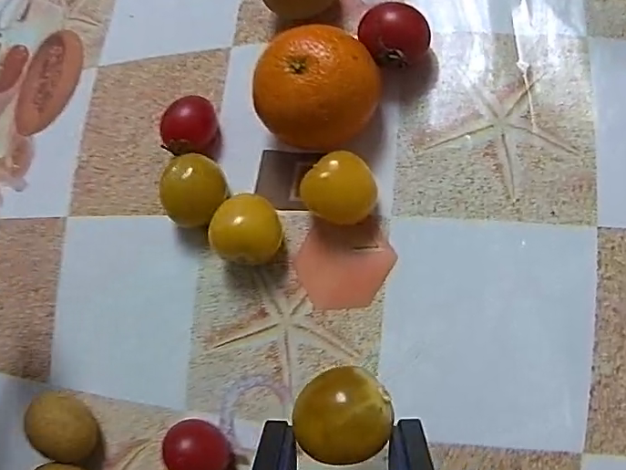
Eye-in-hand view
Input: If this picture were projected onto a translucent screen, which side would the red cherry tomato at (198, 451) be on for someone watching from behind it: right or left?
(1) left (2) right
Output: (2) right
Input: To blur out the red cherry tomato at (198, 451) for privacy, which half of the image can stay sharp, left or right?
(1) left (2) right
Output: (2) right
